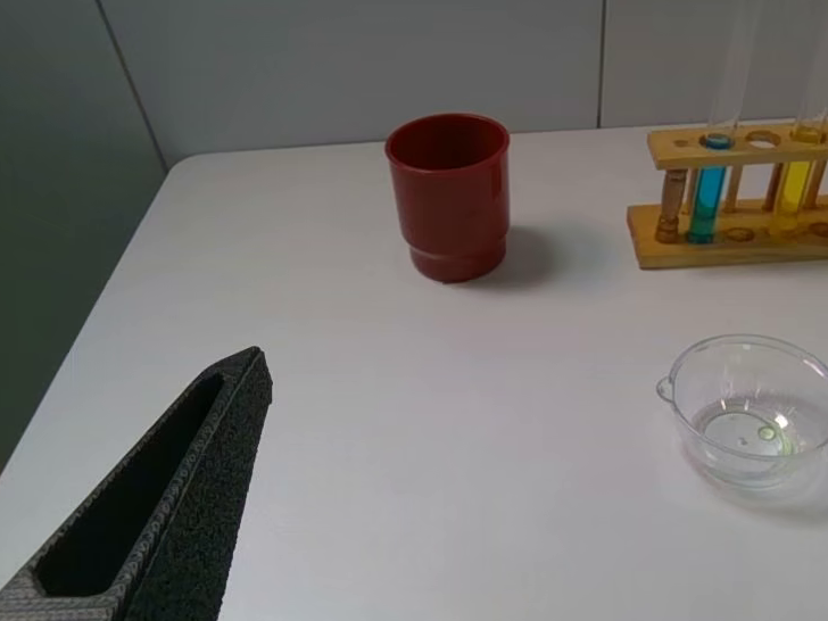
Give your best guess for how wide the red cup located at (x=447, y=146) is. A rough figure will do.
I'd put it at 7 centimeters.
In the real world, how long is the red cup located at (x=447, y=146)? A rough figure will do.
About 12 centimeters, I think.
